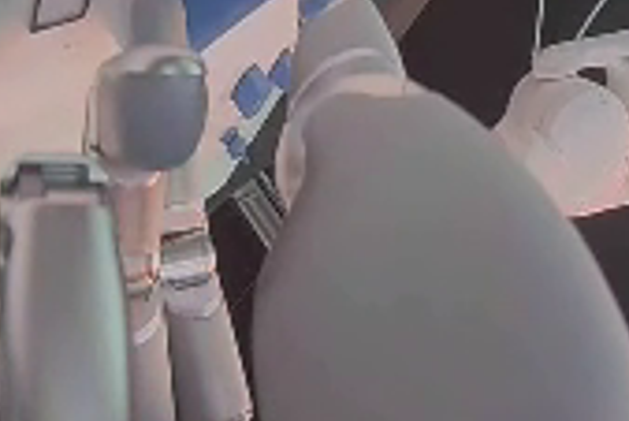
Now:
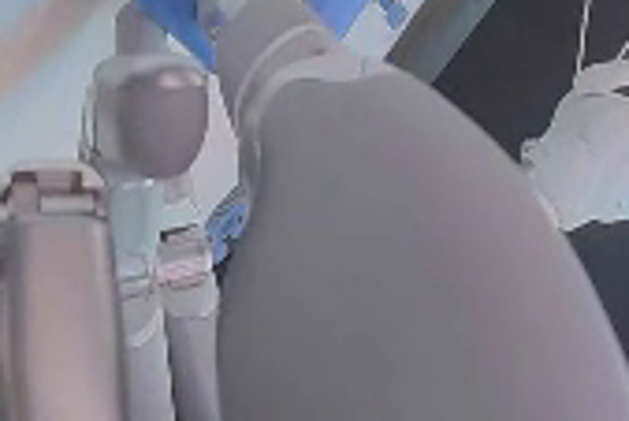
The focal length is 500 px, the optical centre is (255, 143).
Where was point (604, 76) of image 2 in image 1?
[565, 57]
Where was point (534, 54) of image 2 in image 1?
[487, 32]
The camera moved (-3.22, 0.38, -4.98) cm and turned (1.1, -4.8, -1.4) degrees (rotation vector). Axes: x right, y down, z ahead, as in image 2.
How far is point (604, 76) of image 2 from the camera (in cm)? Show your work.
Same point in image 1: (565, 57)
Lens distortion: too large to triangulate
Depth by eye ≈ 38.2 cm
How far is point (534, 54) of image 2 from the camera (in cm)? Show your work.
Same point in image 1: (487, 32)
Lens distortion: too large to triangulate
Depth by eye ≈ 70.1 cm
